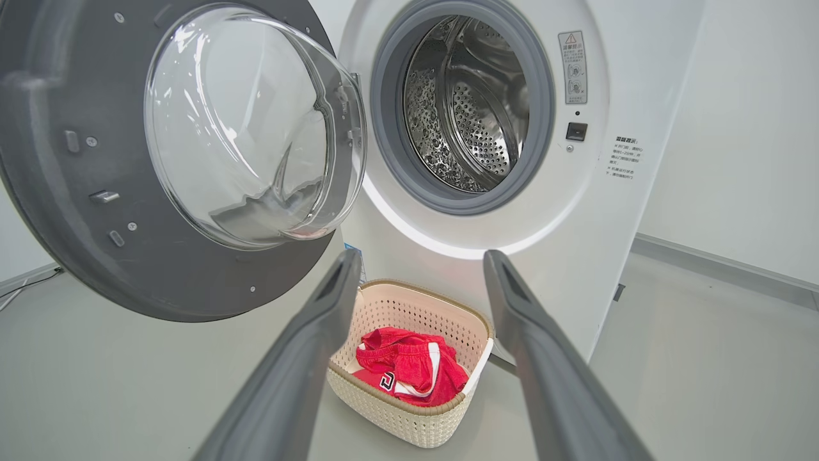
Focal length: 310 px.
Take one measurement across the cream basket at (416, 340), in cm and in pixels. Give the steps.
True span ≈ 23.7 cm
Endpoints: (380, 427), (436, 294)
Span in the image = sqrt((436 - 380)^2 + (427 - 294)^2) = 144 px
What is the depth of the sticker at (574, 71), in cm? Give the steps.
True span ≈ 7.6 cm
Endpoints: (570, 32), (578, 104)
Span in the image = sqrt((578 - 570)^2 + (104 - 32)^2) = 72 px
Depth = focal length * true span / span in the image = 310 * 7.6 / 72 = 32.7 cm
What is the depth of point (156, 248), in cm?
27.4
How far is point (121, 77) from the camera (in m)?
0.230
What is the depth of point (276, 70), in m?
0.330
